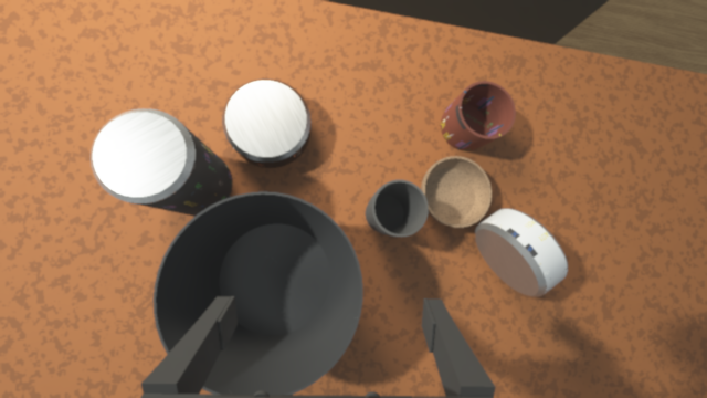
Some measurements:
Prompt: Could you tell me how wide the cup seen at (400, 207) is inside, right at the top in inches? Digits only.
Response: 1.8

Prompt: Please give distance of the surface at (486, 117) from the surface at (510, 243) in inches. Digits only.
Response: 6.3

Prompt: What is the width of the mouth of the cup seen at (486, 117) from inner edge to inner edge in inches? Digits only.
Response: 2.2

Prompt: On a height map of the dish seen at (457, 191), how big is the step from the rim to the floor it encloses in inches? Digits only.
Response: 0.8

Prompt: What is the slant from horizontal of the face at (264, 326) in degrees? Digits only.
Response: 0

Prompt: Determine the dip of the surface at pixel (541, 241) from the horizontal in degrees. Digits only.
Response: 14

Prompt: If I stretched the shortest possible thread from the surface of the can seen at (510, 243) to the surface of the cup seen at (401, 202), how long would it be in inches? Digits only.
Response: 2.6

